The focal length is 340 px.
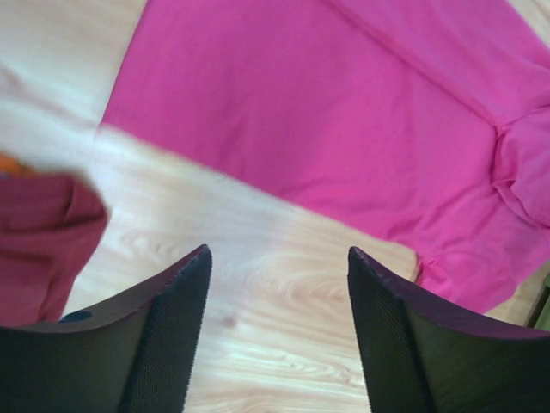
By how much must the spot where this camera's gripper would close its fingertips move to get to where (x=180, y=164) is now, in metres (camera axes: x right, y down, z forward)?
(-0.087, -0.059, 0.143)

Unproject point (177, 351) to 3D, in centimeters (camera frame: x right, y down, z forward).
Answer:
(-3.1, 4.3, 10.0)

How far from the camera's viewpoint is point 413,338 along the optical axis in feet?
0.242

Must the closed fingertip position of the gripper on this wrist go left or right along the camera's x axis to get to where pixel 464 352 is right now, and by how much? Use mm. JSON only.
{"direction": "right", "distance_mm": 31}

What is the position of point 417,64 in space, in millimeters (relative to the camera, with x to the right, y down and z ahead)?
(143, -152, 349)

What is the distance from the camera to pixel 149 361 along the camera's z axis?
7.9 centimetres

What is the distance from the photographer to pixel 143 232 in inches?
11.52

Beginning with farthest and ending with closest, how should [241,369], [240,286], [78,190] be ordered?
[241,369], [240,286], [78,190]

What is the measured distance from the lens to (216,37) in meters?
0.278

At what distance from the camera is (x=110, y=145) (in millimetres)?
269

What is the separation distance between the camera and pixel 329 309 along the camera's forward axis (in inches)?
15.14

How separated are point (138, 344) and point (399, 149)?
1.140 ft

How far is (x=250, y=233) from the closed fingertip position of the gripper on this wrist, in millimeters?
183

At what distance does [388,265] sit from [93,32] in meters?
0.371

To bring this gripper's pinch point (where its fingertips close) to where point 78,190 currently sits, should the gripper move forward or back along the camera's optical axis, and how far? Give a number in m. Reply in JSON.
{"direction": "forward", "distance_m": 0.101}

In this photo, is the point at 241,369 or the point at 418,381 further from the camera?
the point at 241,369

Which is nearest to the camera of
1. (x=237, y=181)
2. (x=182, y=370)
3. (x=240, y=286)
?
(x=182, y=370)

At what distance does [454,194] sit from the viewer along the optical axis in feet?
1.348

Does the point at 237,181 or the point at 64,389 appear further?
the point at 237,181

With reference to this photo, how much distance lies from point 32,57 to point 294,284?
297 mm

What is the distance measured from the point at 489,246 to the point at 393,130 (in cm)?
23.9

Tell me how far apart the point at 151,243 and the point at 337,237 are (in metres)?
0.190

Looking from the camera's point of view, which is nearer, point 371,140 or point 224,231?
point 224,231

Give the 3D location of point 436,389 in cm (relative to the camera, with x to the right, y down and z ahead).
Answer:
(3.0, 3.5, 6.4)

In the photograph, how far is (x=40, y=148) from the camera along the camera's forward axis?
253mm

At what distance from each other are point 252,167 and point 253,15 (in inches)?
5.10

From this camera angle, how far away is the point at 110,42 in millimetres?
254
